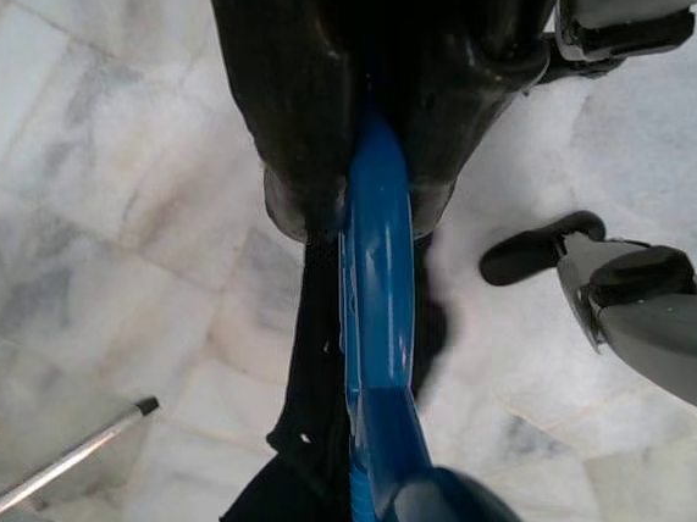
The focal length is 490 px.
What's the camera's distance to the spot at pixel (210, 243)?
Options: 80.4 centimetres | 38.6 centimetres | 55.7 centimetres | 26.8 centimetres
80.4 centimetres
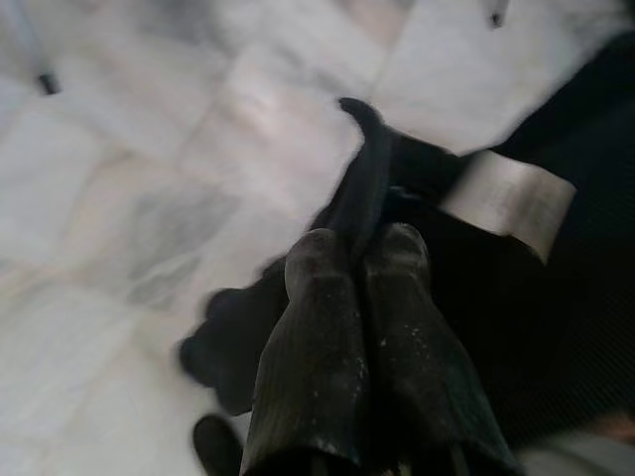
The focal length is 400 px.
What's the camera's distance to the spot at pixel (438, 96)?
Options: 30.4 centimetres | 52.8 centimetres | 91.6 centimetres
91.6 centimetres
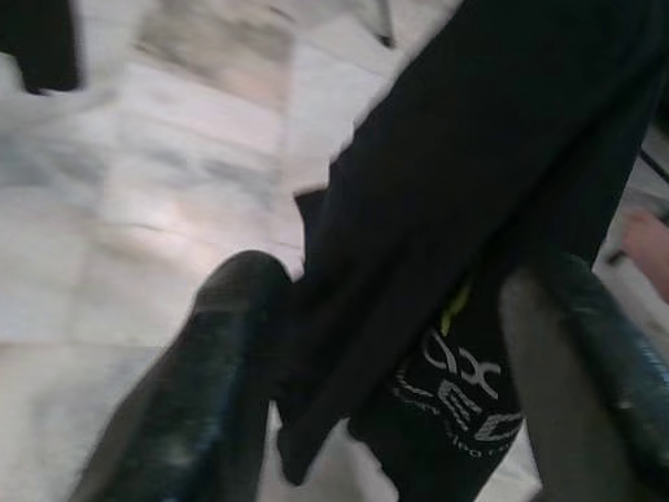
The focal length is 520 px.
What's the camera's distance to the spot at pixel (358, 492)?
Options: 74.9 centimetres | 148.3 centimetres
74.9 centimetres
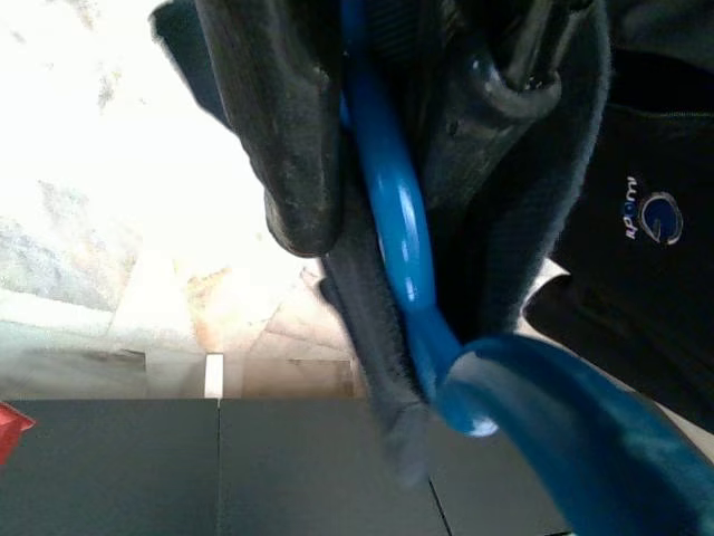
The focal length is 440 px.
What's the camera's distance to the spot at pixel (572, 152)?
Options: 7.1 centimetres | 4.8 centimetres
7.1 centimetres
